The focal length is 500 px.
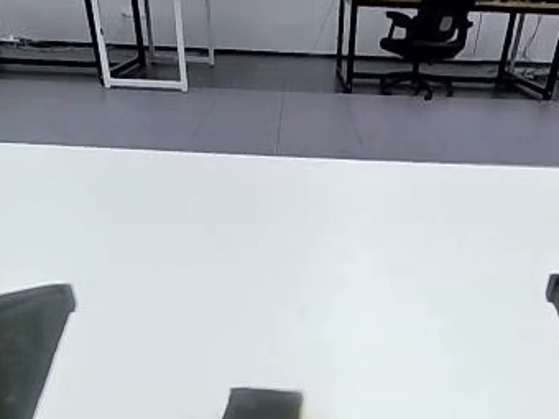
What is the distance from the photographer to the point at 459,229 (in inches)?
12.17

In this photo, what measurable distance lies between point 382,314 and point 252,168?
0.190 meters

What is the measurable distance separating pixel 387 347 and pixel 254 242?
0.109 metres

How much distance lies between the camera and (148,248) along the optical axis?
289mm

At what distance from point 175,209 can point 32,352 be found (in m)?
0.244

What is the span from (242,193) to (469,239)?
0.155m

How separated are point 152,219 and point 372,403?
18.8 cm

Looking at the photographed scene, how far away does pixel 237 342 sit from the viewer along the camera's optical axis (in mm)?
219

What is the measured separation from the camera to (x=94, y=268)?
0.272 metres

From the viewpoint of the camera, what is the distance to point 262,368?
0.674ft

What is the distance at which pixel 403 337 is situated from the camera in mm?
220

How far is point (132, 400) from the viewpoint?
193 millimetres

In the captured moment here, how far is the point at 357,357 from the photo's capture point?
21.0cm

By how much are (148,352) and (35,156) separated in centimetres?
25.7

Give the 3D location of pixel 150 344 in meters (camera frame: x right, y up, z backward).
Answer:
(-0.055, -0.059, -0.221)

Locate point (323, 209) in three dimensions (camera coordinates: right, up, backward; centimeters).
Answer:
(2.9, 0.0, -32.7)

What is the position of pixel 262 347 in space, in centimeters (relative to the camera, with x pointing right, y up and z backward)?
(-0.7, -6.0, -21.7)

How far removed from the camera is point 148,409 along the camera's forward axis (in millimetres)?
187
